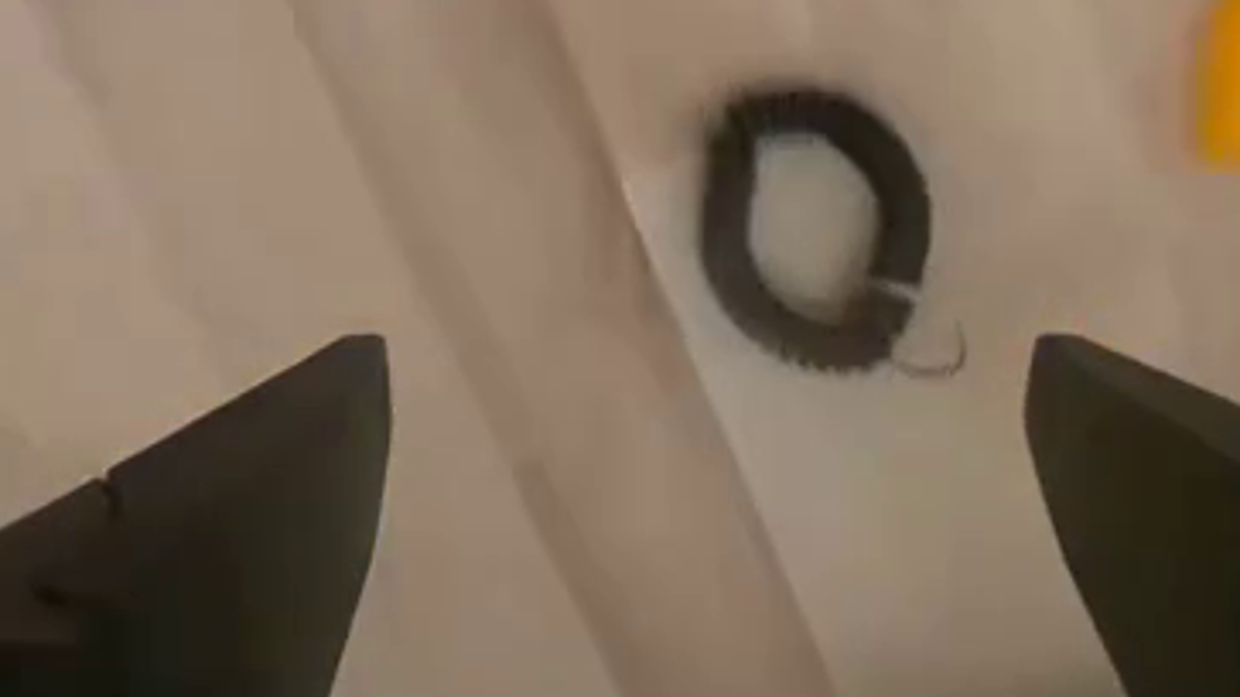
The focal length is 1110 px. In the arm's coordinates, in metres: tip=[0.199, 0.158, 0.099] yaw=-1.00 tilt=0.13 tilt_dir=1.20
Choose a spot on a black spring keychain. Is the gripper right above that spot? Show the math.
Black spring keychain: at (818, 234)
Spot straight below the gripper: (713, 144)
Offset right in the picture ~ 0.022 m
Offset up in the picture ~ -0.019 m
Picture right, in the arm's axes = (cos(yaw), sin(yaw)) = (cos(-1.00), sin(-1.00)) = (0.540, -0.841)
Picture up, in the arm's axes = (-sin(yaw), cos(yaw)) = (0.841, 0.540)
Move = offset right * picture right + offset up * picture up = 0.022 * (0.540, -0.841) + (-0.019) * (0.841, 0.540) = (-0.004, -0.029) m
Goal = tip + move = (0.199, 0.158) + (-0.004, -0.029) = (0.195, 0.129) m
Distance to move = sqrt((-0.004)**2 + (-0.029)**2) = 0.029 m
Lined up (within 0.02 m)? 0.029 >= 0.02, so no
